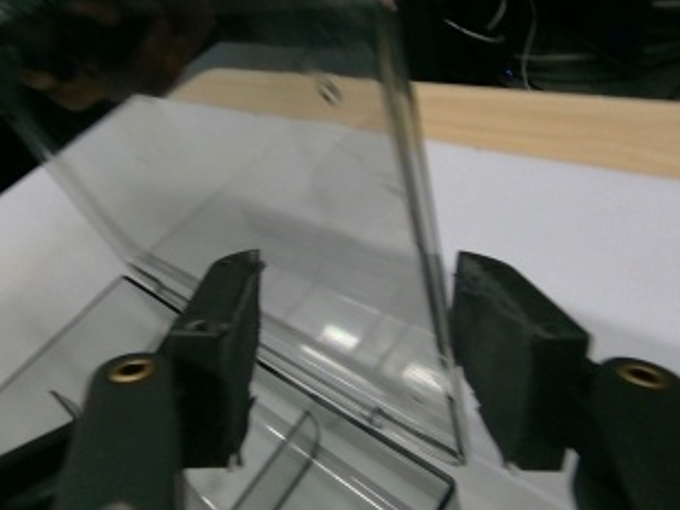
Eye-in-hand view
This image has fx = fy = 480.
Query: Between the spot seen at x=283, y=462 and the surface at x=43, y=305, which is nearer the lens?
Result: The spot seen at x=283, y=462.
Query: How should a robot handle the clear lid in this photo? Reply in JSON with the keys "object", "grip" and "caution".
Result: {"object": "clear lid", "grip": "light hold on the edge", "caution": "move it slowly around its hinge so that the thin plastic doesn't crack"}
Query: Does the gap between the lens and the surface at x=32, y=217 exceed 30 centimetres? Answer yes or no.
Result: Yes.
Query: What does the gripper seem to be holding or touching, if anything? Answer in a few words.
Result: Possibly the edge of a clear lid
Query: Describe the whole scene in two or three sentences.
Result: Two dark gripper fingers are on either side of the edge of a raised, see-through lid. The lid belongs to a clear box with inner partitions, which sits on a white surface. Behind it are a light wooden strip and a dark area with some cables.
